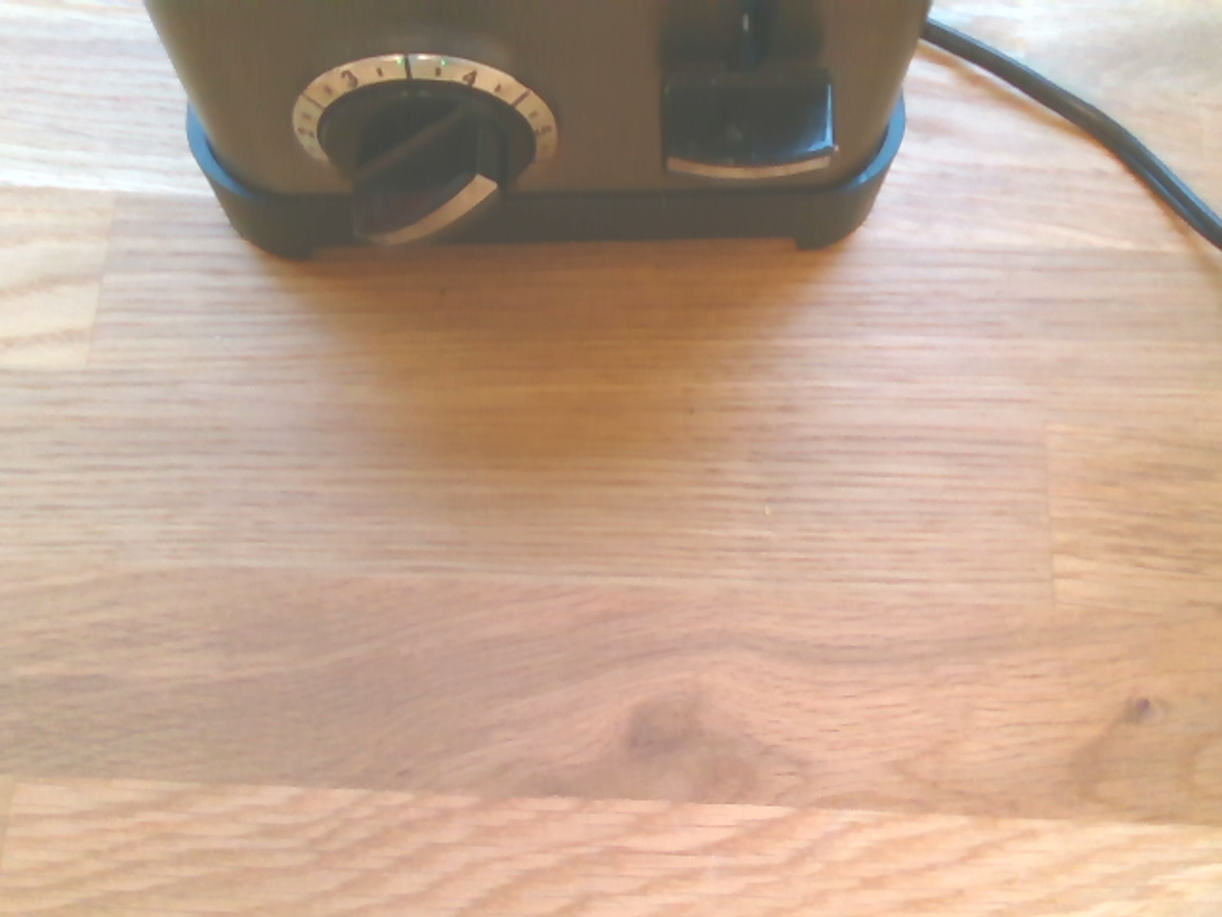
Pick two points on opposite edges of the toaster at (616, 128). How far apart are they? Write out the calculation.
True size ≈ 17.4 cm
Edge pixels: (188, 128), (904, 128)
Size in pixels = 904 - 188 = 716 px
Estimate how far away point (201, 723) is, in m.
0.276
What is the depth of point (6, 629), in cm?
28.1
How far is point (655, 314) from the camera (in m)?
0.309
